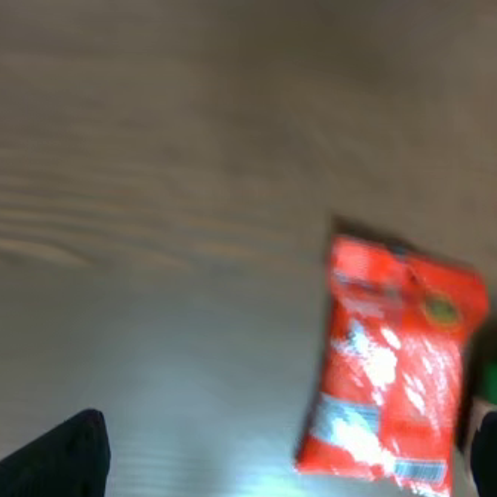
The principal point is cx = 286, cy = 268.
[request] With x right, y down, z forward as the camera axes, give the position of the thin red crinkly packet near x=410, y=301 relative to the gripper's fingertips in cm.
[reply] (8.4, -1.1, 22.8)
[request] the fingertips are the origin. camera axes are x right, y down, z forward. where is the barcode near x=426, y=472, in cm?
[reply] (9.6, 10.6, 23.1)
